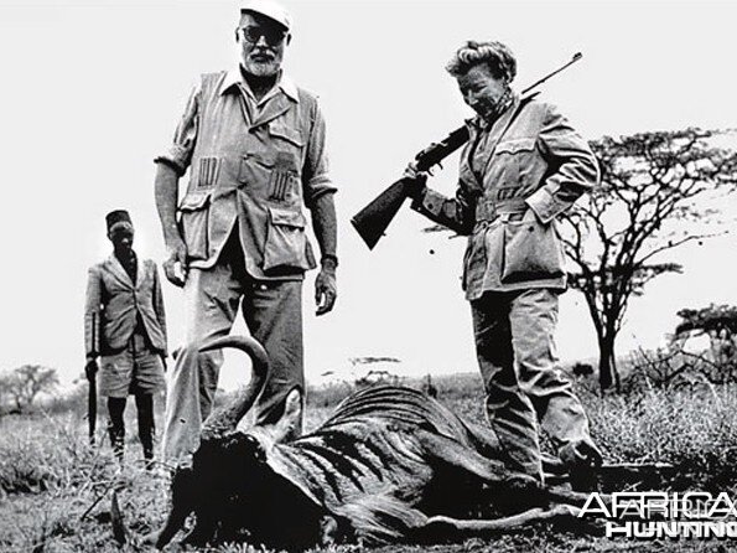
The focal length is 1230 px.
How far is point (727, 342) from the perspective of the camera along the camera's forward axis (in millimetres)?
12892

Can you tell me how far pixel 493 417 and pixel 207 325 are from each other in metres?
1.26

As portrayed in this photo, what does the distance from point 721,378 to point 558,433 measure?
5189 millimetres

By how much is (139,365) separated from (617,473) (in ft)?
13.5

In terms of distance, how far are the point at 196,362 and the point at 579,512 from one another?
1.59 meters

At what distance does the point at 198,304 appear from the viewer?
496 cm

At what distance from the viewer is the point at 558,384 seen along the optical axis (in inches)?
192

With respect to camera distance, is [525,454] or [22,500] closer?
[525,454]

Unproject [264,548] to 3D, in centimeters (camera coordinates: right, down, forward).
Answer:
(-35, 92, 419)

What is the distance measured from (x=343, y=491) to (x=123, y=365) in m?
4.32

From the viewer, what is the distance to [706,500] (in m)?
5.00

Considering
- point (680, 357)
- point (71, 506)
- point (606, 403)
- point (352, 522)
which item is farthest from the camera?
point (680, 357)

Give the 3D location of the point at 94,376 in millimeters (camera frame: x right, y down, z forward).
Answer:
(-1889, 688, 8503)

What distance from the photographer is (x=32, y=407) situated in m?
18.5

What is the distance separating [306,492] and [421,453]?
0.70 meters

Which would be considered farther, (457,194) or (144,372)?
(144,372)

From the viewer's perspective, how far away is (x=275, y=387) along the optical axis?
16.8 feet

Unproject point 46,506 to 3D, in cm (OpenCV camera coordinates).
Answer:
(-127, 91, 487)

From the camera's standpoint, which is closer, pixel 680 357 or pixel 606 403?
pixel 606 403

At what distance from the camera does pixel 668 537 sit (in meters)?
4.42

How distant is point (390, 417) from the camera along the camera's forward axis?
499 centimetres

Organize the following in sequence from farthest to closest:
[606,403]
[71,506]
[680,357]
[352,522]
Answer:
[680,357], [606,403], [71,506], [352,522]

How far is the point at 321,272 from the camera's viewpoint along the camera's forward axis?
5.36 m
